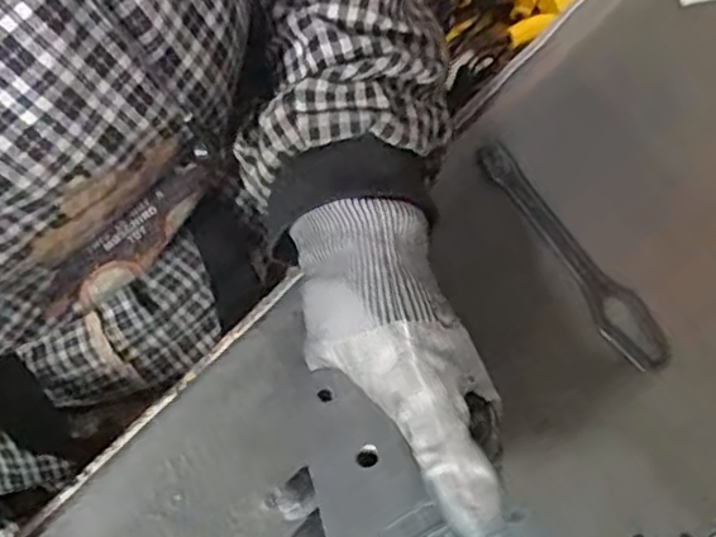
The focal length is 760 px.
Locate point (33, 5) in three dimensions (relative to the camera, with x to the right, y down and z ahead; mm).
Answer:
(-97, -79, 229)

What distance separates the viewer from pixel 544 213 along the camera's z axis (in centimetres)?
40.4

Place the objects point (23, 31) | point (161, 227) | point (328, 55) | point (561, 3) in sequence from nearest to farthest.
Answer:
point (23, 31) < point (328, 55) < point (161, 227) < point (561, 3)

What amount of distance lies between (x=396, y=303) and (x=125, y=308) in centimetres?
19.3

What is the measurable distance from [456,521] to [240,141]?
0.626 ft

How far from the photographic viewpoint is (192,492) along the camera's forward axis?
362 millimetres

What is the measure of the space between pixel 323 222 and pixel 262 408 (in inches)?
4.29

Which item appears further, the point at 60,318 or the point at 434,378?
the point at 60,318

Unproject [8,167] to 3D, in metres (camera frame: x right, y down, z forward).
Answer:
(-0.112, -0.032, 0.245)

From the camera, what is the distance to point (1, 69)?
0.234m

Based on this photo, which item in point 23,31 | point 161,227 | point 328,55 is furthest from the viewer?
point 161,227

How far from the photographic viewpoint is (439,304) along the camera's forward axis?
0.304 metres

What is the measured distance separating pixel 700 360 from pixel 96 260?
30.8cm

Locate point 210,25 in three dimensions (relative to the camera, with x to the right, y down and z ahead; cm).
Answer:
(-5.5, -9.1, 28.7)

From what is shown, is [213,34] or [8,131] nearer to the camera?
[8,131]

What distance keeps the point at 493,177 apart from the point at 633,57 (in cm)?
12.6

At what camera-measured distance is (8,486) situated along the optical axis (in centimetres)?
49.4

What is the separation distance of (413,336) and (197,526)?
0.152 meters

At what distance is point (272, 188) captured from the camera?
0.341 m

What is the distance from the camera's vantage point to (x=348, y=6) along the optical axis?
0.342 metres

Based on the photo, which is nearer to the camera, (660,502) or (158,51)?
(158,51)

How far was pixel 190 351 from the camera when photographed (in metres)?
0.489

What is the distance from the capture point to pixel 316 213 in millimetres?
318
